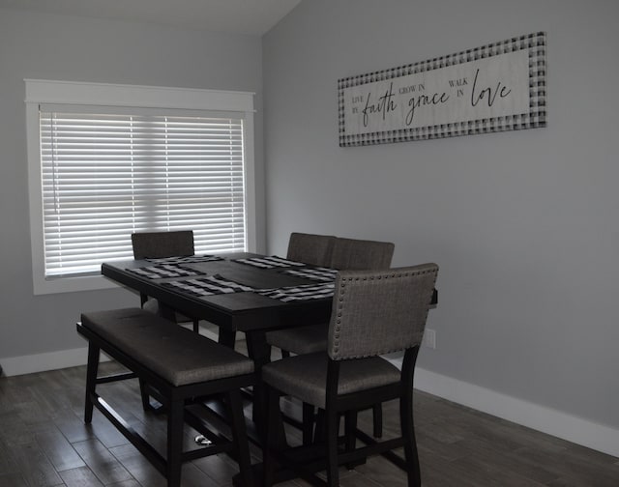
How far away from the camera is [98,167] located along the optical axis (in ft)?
16.1

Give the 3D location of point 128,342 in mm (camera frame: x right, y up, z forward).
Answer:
(-836, -457, 3104)

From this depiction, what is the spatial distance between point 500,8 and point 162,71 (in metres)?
2.63

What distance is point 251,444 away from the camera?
3.29m

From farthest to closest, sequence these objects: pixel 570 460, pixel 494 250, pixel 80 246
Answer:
pixel 80 246, pixel 494 250, pixel 570 460

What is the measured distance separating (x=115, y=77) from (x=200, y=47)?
2.42 feet

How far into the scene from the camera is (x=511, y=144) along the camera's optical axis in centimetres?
350

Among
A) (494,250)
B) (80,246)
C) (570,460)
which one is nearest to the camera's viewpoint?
(570,460)

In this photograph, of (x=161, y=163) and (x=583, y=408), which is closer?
(x=583, y=408)

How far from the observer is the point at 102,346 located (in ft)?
11.2

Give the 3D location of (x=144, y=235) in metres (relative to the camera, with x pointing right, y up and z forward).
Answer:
(-1.07, 0.05, 4.36)

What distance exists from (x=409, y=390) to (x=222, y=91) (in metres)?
3.38

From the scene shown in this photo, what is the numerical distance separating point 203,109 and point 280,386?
3.15m

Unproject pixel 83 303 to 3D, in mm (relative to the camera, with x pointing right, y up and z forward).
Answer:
(-1636, -438, 4879)

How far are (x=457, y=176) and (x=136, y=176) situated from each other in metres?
2.48

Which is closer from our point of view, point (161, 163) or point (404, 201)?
point (404, 201)

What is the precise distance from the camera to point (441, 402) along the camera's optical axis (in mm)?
3932

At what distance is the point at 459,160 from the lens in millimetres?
3811

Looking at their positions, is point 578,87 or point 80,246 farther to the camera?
point 80,246

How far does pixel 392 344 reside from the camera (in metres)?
2.56

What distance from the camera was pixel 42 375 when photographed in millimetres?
4602

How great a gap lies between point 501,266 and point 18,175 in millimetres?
3208

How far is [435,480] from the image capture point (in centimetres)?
288
